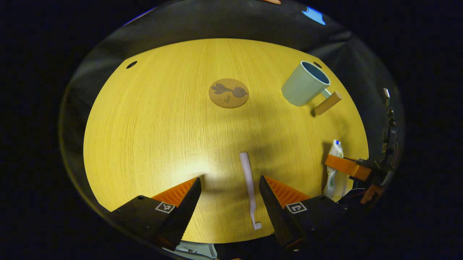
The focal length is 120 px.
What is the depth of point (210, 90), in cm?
20.6
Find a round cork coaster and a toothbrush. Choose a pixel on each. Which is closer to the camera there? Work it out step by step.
Round cork coaster: at (229, 92), depth ≈ 20.7 cm
Toothbrush: at (243, 155), depth ≈ 17.3 cm
Depths: 17.3 < 20.7
Answer: toothbrush
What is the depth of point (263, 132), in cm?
19.3
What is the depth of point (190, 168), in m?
0.164
